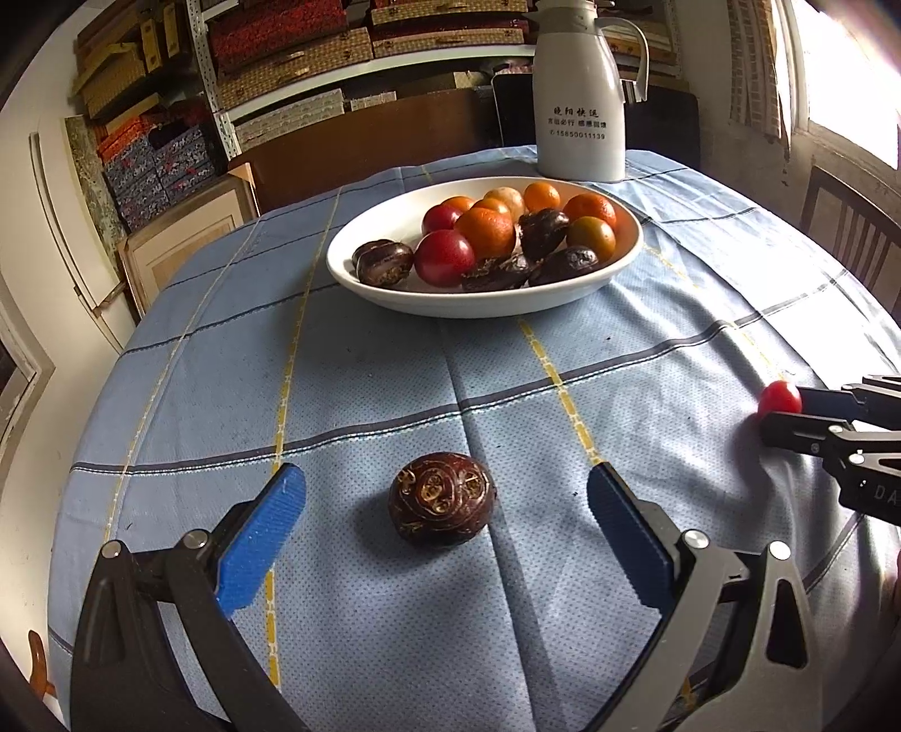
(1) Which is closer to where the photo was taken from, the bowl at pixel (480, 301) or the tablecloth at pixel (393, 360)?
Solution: the bowl
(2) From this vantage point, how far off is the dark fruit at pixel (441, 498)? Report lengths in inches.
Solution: roughly 4.8in
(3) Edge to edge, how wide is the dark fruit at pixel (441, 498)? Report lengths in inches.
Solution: roughly 1.6in
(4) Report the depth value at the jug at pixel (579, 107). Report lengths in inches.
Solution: roughly 13.2in
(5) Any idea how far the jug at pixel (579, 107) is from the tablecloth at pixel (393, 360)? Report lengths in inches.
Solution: roughly 16.6in
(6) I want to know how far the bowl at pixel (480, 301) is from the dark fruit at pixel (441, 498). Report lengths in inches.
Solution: roughly 4.0in
